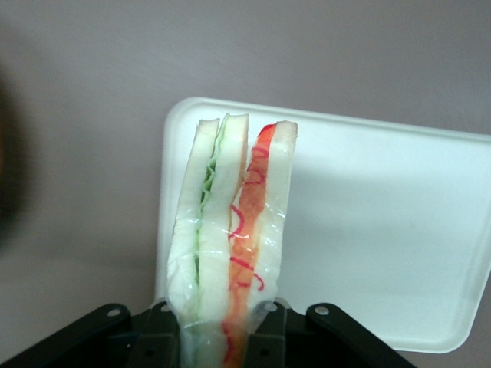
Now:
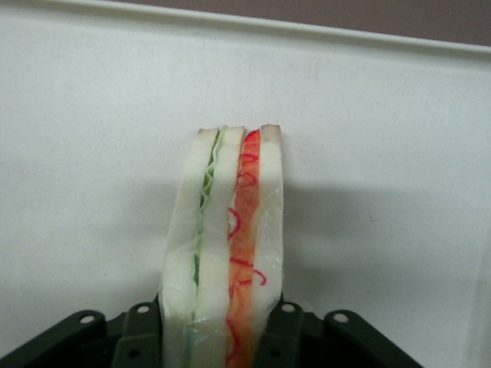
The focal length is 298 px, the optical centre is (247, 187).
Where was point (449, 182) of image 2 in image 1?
[459, 207]
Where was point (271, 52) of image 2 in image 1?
[367, 133]
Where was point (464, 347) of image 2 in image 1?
[458, 300]
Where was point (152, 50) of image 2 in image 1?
[303, 131]
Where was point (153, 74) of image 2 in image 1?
[302, 143]
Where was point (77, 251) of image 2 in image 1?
hidden
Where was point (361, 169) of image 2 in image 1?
[409, 197]
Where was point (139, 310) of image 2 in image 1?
on the gripper
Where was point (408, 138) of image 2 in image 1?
[437, 181]
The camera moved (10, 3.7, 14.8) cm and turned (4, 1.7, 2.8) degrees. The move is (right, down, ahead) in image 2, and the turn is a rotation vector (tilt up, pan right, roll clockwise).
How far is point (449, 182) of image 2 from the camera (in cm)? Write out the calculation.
Same point in image 1: (459, 207)
Lens distortion: small
Corrected for the turn = (459, 207) rotated by (-4, -1.7, -2.8) degrees = (448, 217)
Disparity in y = 217 - 182 = 35 px
Pixels from centre = 217 - 187 = 30 px
Depth = (focal length * move down - pixels from centre * move ahead) / disparity = (298 * 3.7 - 30 * 14.8) / 35 = (1102.6 - 444) / 35 = 658.6 / 35 = 18.8 cm
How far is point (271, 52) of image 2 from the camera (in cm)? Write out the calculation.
Same point in image 1: (367, 133)
Lens distortion: small
Corrected for the turn = (367, 133) rotated by (-4, -1.7, -2.8) degrees = (353, 149)
Disparity in y = 149 - 52 = 97 px
Pixels from centre = 149 - 187 = -38 px
Depth = (focal length * move down - pixels from centre * move ahead) / disparity = (298 * 3.7 - (-38) * 14.8) / 97 = (1102.6 - (-562.4)) / 97 = 1665 / 97 = 17.2 cm
